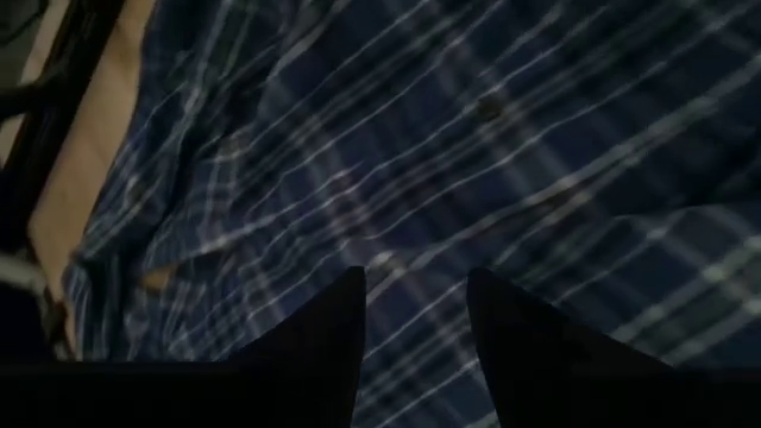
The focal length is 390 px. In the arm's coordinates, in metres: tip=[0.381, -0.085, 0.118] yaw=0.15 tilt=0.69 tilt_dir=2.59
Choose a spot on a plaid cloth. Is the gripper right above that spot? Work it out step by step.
Plaid cloth: pixel (421, 140)
Where the gripper would land: (514, 262)
Gap right in the picture: about -0.050 m
Gap up in the picture: about 0.069 m
Picture right, in the arm's axes = (cos(yaw), sin(yaw)) = (cos(0.15), sin(0.15)) = (0.989, 0.149)
Picture up, in the arm's axes = (-sin(yaw), cos(yaw)) = (-0.149, 0.989)
Move = gap right * picture right + gap up * picture up = -0.050 * (0.989, 0.149) + 0.069 * (-0.149, 0.989) = (-0.060, 0.061) m
Target = tip + move = (0.381, -0.085) + (-0.060, 0.061) = (0.321, -0.024) m
Distance to move = sqrt((-0.060)^2 + 0.061^2) = 0.086 m
Lined up (within 0.02 m)? 0.086 >= 0.02, so no
